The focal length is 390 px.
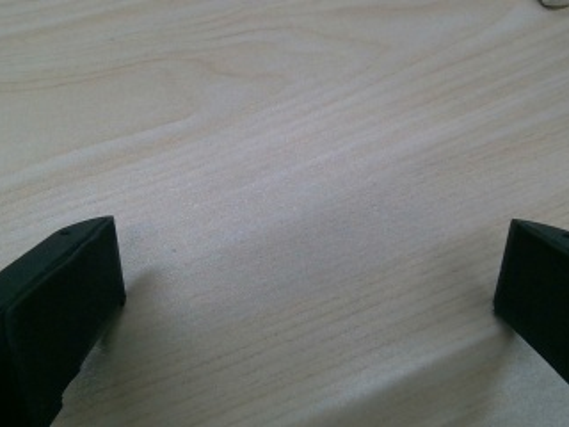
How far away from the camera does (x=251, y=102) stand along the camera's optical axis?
125mm

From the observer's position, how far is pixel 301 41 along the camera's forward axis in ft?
0.451

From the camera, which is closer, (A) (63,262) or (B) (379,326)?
(A) (63,262)

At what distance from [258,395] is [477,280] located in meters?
0.063

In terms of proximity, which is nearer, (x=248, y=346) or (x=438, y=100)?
(x=248, y=346)

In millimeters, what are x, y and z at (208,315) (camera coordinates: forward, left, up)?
(96, 19, -26)

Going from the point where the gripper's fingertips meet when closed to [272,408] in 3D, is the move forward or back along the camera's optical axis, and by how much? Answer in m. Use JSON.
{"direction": "back", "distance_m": 0.026}

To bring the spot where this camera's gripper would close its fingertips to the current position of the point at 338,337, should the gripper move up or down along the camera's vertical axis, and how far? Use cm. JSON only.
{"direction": "down", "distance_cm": 2.3}

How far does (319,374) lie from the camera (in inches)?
3.58

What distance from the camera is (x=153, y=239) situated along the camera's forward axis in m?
0.105

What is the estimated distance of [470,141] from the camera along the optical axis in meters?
0.120

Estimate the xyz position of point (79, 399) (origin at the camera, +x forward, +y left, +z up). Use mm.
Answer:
(87, 48, -43)

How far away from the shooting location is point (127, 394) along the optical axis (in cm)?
8.8

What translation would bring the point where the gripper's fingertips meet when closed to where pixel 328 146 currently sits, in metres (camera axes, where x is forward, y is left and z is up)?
(0.005, -0.007, 0.028)

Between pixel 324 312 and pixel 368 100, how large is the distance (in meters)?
0.070

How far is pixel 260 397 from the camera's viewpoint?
0.088 metres

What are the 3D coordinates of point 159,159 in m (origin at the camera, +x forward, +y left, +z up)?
(0.115, 0.038, 0.016)

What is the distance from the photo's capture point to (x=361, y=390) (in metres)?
0.089

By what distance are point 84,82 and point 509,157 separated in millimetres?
139

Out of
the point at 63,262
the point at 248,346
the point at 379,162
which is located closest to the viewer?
the point at 63,262

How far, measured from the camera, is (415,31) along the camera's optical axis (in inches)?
5.54

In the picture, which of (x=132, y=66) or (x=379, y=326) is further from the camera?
(x=132, y=66)

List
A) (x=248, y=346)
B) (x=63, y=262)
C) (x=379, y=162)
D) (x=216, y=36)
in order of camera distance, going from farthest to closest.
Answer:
1. (x=216, y=36)
2. (x=379, y=162)
3. (x=248, y=346)
4. (x=63, y=262)

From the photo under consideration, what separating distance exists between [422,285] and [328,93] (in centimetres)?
6.8

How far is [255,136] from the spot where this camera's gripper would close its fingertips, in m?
0.036

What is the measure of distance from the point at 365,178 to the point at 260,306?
1.88 inches

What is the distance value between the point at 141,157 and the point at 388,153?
75mm
